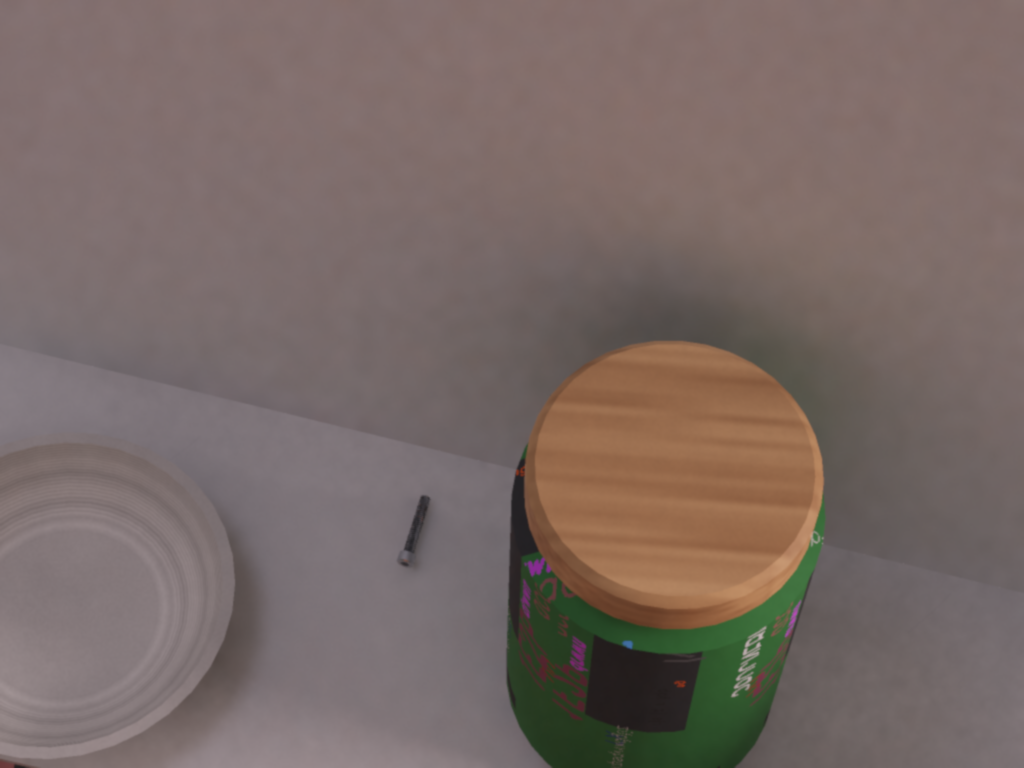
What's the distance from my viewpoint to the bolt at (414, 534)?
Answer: About 0.623 m
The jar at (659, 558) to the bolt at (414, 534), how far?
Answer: About 0.146 m
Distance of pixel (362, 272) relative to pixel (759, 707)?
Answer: About 0.140 m
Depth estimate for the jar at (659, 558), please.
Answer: About 0.487 m
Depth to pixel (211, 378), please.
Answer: About 0.636 m
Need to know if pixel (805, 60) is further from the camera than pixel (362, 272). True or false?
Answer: False
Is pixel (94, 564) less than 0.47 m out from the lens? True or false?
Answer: False
